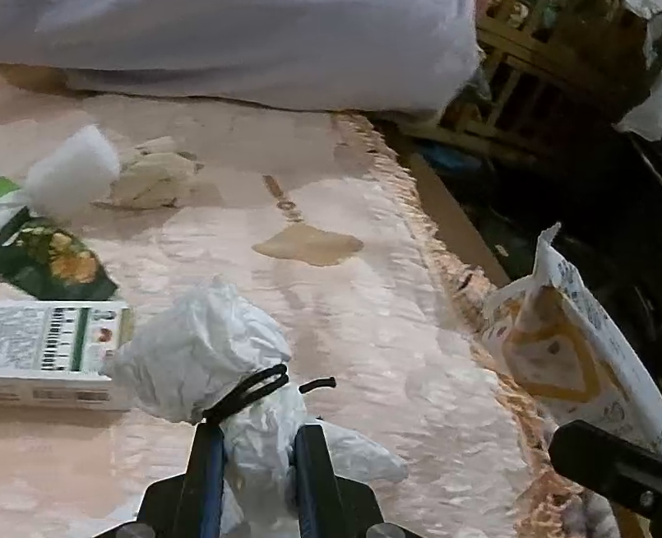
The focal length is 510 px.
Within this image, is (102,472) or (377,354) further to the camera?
(377,354)

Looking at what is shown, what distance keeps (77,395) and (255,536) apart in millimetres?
142

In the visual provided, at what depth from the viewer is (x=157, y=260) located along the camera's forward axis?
30.0 centimetres

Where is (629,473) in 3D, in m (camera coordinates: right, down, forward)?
(0.089, 0.055, 0.120)

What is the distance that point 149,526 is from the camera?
7.3cm

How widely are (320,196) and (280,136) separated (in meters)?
0.067

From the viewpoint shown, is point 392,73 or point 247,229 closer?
point 247,229

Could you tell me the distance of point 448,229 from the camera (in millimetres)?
425

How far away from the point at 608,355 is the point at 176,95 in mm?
358

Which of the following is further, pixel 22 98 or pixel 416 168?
pixel 416 168

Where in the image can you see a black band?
(247, 391)

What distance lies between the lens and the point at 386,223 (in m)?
0.368

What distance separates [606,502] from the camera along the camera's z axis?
25.4cm

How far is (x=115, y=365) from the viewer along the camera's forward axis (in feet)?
0.418

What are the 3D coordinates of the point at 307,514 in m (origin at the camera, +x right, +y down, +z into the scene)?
(-0.003, 0.045, 0.085)

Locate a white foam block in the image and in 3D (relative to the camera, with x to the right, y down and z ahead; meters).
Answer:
[76, 170], at (-0.153, -0.063, 0.278)

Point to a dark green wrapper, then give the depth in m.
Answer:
(51, 261), 0.260 m

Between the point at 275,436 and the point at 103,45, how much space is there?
35.1cm

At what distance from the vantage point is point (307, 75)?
372 mm

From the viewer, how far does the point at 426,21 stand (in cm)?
37.4
